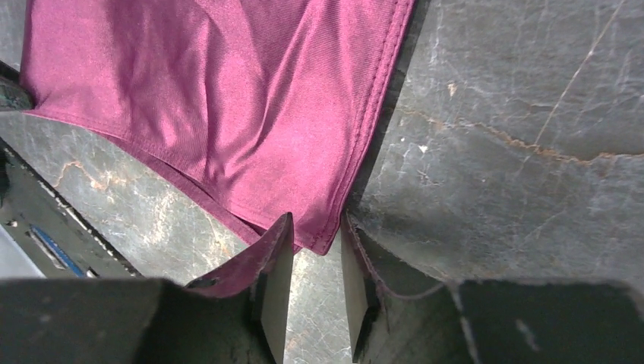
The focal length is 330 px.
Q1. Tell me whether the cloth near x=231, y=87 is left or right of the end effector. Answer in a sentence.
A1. To line up with the cloth near x=231, y=87, the gripper must shift left.

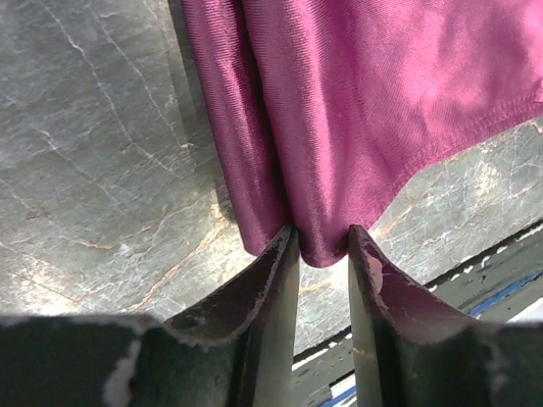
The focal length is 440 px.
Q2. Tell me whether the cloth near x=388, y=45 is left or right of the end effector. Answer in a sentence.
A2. To line up with the cloth near x=388, y=45, the gripper must shift right.

